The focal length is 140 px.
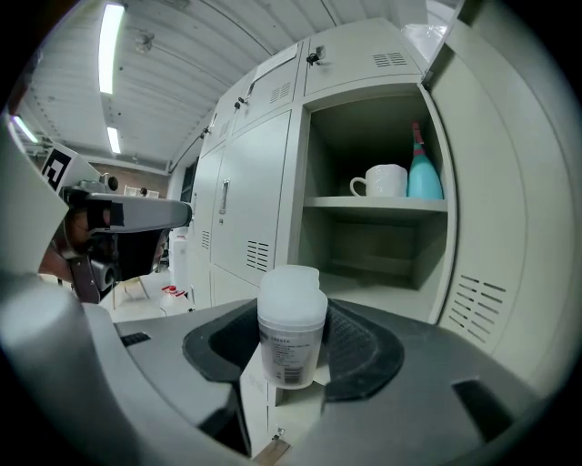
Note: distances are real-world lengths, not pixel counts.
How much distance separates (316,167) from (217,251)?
0.40m

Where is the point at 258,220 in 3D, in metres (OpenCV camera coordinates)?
(-0.074, -0.024, 0.296)

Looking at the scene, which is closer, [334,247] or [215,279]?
[215,279]

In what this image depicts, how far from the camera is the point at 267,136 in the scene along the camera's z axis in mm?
298

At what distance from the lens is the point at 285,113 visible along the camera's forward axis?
0.27 m

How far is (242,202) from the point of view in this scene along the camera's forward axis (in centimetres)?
33.4

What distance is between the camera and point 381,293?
30.1 centimetres

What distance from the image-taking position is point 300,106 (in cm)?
24.8

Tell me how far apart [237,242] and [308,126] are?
0.32 metres

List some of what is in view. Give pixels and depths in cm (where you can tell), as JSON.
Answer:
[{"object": "white mug", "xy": [382, 179], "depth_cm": 25.6}, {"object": "white jar", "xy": [292, 329], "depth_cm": 7.3}, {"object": "blue spray bottle", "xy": [424, 176]}]

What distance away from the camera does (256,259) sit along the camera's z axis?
0.970 ft

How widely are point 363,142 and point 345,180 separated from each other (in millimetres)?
206

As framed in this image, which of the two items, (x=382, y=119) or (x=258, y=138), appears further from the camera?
(x=258, y=138)

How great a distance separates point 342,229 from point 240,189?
44.7 cm

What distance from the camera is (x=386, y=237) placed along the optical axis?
0.48 meters

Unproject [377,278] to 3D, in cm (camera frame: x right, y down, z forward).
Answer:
(30.3, 16.5, 42.6)

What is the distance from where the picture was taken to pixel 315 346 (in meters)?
0.08

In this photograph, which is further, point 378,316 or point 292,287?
point 292,287
